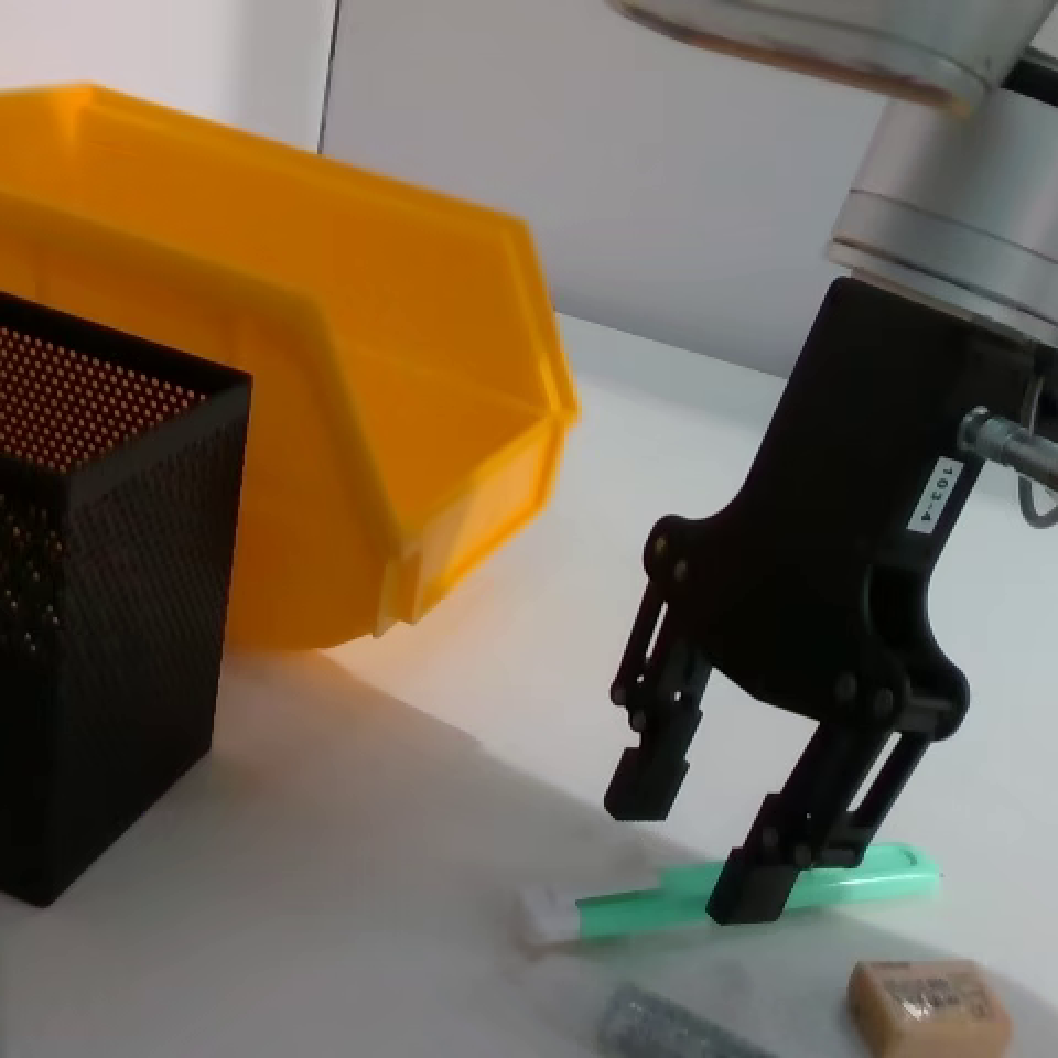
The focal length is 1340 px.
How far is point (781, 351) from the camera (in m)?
0.810
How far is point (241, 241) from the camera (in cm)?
49.5
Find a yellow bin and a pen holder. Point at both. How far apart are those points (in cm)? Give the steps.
Yellow bin: at (384, 314), depth ≈ 48.4 cm
Pen holder: at (95, 684), depth ≈ 29.1 cm
Gap across the image ≈ 11.9 cm
Depth gap = 48.4 − 29.1 = 19.3 cm
Total distance = √(gap across the image² + depth gap²) = √(11.9² + 19.3²) = 22.7 cm
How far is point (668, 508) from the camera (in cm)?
57.5
